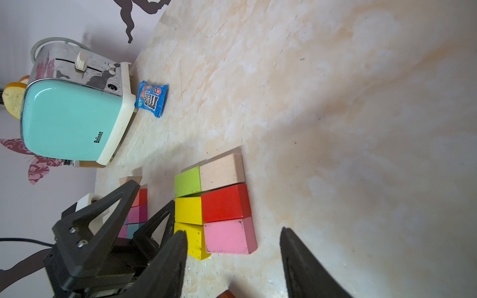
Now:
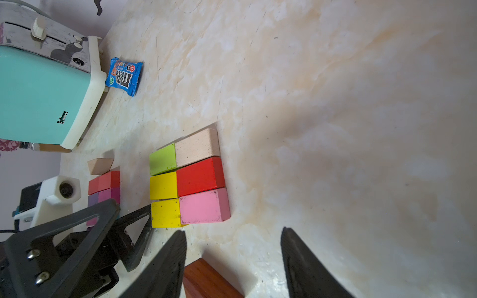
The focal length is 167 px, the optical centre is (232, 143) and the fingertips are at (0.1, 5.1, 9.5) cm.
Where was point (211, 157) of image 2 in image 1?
[236, 184]
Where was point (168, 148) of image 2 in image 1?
[192, 171]
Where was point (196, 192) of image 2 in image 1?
[221, 219]
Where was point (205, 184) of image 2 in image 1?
[230, 212]
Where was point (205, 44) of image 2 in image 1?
[227, 67]
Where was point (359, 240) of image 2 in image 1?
out of view
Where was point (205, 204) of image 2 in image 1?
[230, 233]
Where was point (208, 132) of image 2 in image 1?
[232, 158]
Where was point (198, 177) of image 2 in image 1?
[223, 204]
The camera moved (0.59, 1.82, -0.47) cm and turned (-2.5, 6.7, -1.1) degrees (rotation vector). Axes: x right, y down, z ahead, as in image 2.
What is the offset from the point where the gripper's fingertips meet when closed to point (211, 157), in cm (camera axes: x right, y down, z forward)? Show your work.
Same point in image 1: (236, 184)
Lens distortion: small, but non-square pixels can throw off triangulation
Estimated depth ≈ 18.6 cm
Right of the camera = (x - centre x) × depth / focal length = (211 - 232) × 18.6 / 167 = -2.3 cm
Down from the camera = (y - centre y) × depth / focal length = (157 - 143) × 18.6 / 167 = 1.6 cm
From the fingertips = (right, down, depth) - fingertips = (-2.3, 1.6, 18.6) - (0.1, 5.1, 9.5) = (-2.4, -3.5, 9.1) cm
Would closing now pinch that exact spot? no
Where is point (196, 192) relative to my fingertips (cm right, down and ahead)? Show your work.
Same point in image 1: (221, 219)
Lens distortion: small
With the camera's turn undone = (221, 219) rotated by (2.5, -6.7, 1.1) degrees = (200, 211)
Parallax in y = 211 - 192 = 19 px
Pixels from centre = 211 - 143 = 68 px
Depth = (focal length × move down - pixels from centre × move ahead) / parallax = (167 × 1.82 - 68 × (-0.47)) / 19 = (303.94 - (-31.96)) / 19 = 335.9 / 19 = 17.7 cm
Right of the camera ≈ -3.8 cm
Down from the camera ≈ 4.8 cm
From the fingertips = (right, down, depth) - fingertips = (-3.8, 4.8, 17.7) - (0.1, 5.1, 9.5) = (-3.9, -0.3, 8.2) cm
Would closing now pinch that exact spot? no
